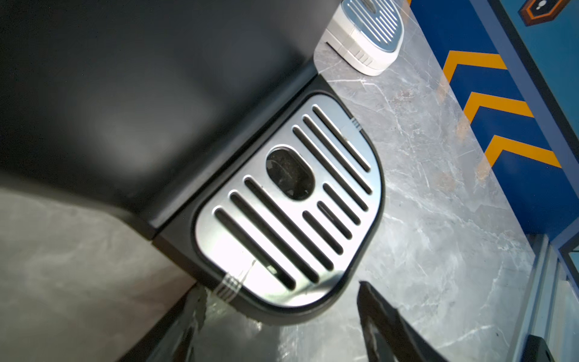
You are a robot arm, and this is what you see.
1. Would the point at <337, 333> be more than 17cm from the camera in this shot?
No.
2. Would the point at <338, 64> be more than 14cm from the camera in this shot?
Yes.
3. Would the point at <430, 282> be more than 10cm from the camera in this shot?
Yes.
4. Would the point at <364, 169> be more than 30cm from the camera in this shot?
No.
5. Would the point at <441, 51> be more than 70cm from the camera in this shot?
No.
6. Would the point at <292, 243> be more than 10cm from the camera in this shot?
No.
